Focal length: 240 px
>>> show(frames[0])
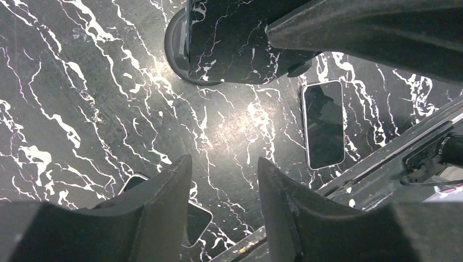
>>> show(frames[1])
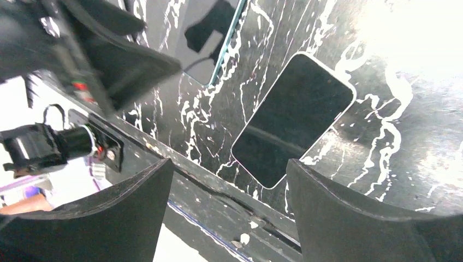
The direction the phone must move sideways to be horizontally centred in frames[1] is left.
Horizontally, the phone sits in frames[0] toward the right.
